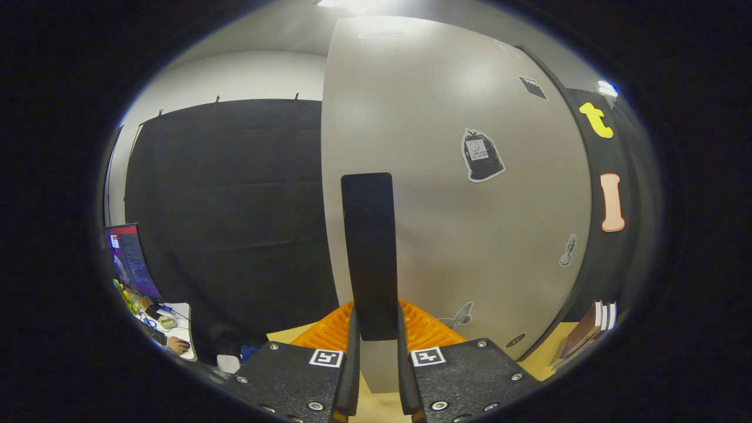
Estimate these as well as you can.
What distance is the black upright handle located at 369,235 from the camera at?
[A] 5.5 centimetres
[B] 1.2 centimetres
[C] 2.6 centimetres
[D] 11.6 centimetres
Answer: D
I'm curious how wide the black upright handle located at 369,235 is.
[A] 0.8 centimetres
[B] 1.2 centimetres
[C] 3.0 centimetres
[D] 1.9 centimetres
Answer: C
